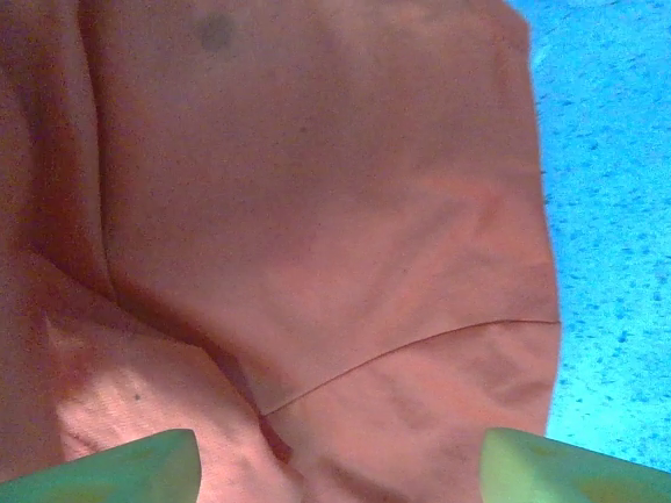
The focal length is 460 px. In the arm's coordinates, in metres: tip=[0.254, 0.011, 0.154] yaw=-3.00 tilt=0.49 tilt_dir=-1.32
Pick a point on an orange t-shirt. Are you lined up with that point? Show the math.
Orange t-shirt: pixel (307, 231)
Spot straight below the gripper: (353, 358)
Offset right in the image ~ -0.023 m
Offset up in the image ~ 0.067 m
Image right, in the arm's axes = (cos(yaw), sin(yaw)) = (cos(-3.00), sin(-3.00)) = (-0.990, -0.141)
Image up, in the arm's axes = (-sin(yaw), cos(yaw)) = (0.141, -0.990)
Move = offset right * image right + offset up * image up = -0.023 * (-0.990, -0.141) + 0.067 * (0.141, -0.990) = (0.032, -0.063) m
Target = tip + move = (0.254, 0.011) + (0.032, -0.063) = (0.286, -0.052) m
Distance to move = sqrt(0.032**2 + (-0.063)**2) = 0.071 m
Lined up (within 0.02 m)? 0.071 >= 0.02, so no
